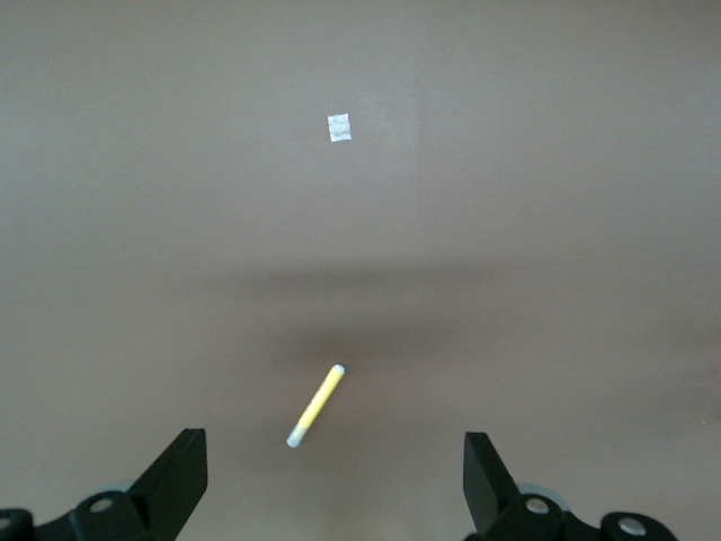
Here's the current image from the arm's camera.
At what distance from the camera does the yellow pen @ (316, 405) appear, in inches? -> 22.6 inches
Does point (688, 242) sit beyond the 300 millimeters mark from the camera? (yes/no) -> yes
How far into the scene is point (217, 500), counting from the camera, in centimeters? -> 61.5 centimeters
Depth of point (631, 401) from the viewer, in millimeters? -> 581 millimeters
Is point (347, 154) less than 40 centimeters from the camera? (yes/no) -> no
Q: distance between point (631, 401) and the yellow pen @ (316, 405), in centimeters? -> 42.2 centimeters
